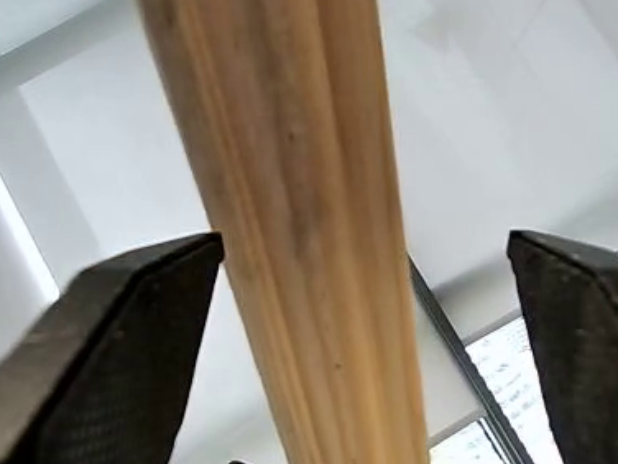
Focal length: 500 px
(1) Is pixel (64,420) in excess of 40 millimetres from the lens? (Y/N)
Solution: Y.
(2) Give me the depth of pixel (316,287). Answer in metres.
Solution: I'd say 0.106 metres.
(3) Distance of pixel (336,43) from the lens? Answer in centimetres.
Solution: About 8.4 centimetres.
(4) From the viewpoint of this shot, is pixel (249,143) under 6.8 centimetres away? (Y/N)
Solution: N.
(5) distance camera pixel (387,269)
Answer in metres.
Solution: 0.106 metres or so.
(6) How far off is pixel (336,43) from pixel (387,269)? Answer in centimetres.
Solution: About 4.8 centimetres, straight-line.
